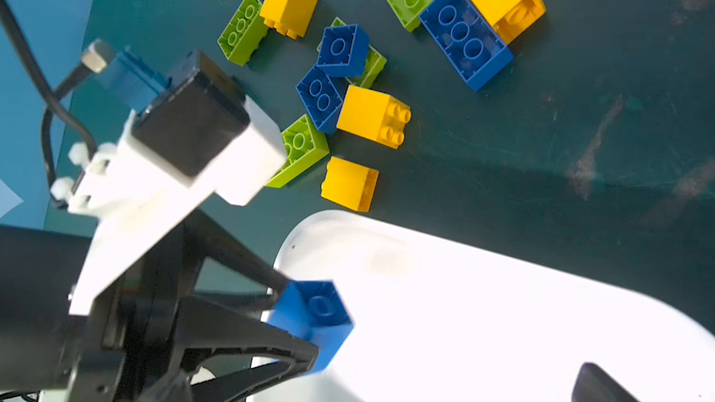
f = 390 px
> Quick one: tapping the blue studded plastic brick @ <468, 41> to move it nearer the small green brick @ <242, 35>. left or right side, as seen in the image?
right
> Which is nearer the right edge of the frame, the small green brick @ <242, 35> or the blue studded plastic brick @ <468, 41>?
the blue studded plastic brick
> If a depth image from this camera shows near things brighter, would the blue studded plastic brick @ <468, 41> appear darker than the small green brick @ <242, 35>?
no
